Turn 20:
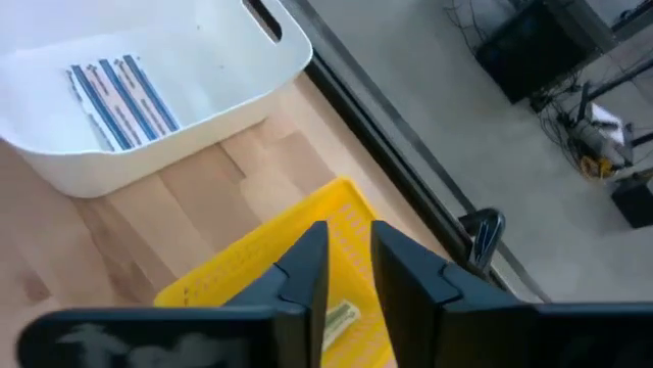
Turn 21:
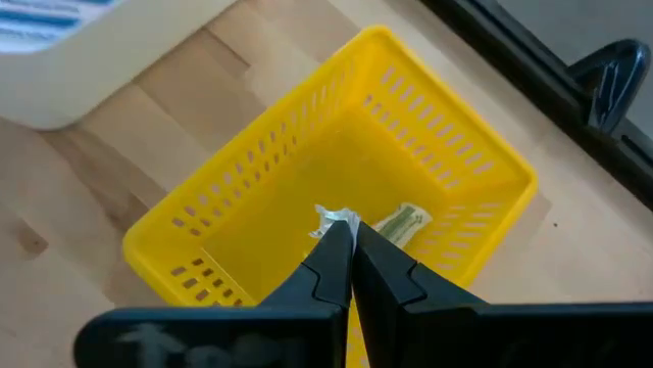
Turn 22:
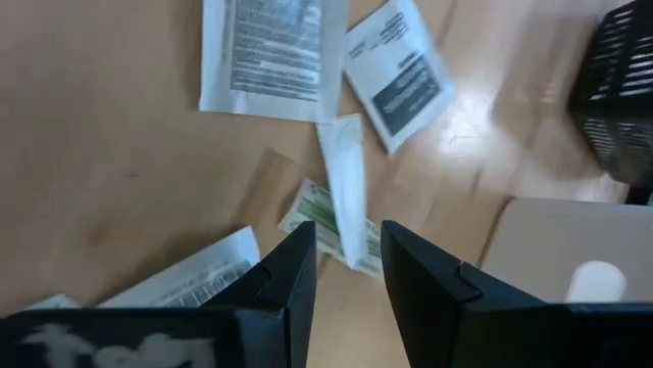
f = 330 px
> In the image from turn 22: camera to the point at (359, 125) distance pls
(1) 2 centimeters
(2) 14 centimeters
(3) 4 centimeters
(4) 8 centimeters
(2)
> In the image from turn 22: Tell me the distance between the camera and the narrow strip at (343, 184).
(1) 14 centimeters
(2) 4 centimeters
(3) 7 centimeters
(1)
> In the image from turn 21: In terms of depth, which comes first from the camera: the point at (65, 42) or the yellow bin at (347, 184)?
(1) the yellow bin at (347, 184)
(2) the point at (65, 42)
(2)
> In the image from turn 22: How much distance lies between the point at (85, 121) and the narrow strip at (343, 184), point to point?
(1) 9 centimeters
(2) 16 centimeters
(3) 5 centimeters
(1)
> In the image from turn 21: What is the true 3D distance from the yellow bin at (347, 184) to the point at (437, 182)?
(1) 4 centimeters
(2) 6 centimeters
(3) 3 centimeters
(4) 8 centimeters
(2)
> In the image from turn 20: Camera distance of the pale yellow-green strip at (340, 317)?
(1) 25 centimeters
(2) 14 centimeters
(1)
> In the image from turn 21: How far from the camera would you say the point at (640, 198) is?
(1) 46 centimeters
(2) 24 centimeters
(2)
